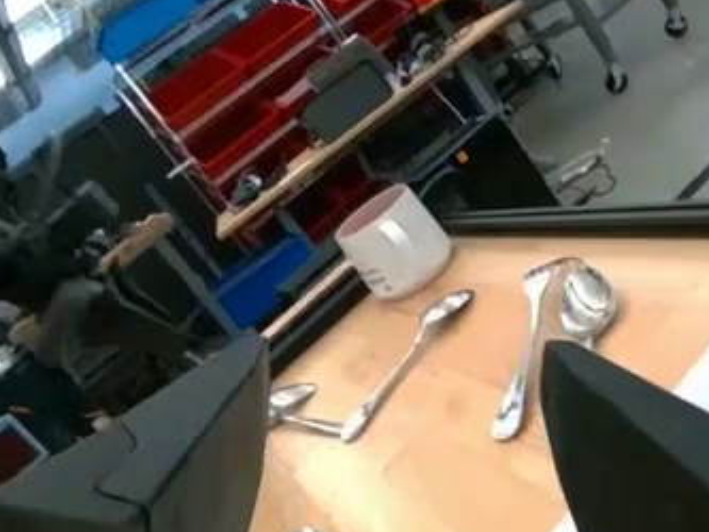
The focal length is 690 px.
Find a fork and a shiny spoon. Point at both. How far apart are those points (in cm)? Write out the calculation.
Fork: pixel (507, 422), depth ≈ 42.5 cm
Shiny spoon: pixel (588, 301), depth ≈ 45.1 cm
Difference in the image plane ≈ 9.4 cm
Depth difference = 45.1 - 42.5 = 2.6 cm
Distance = √(difference in the image plane² + depth difference²) = √(9.4² + 2.6²) = 9.8 cm
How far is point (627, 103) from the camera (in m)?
3.52
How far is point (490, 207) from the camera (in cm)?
281.0
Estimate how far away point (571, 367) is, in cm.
9.6
